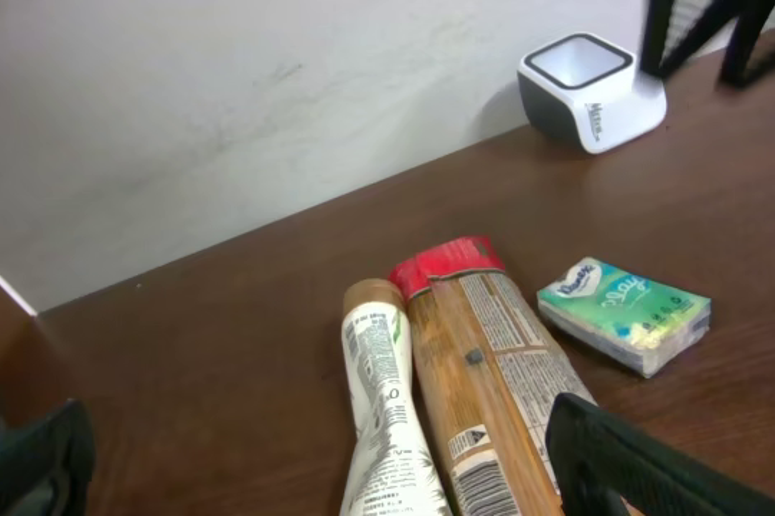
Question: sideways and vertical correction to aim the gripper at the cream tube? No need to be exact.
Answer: right by 0.03 m, then down by 0.12 m

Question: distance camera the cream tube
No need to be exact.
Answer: 0.22 m

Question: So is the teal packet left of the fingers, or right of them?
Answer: right

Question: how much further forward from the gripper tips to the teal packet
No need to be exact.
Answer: 0.14 m

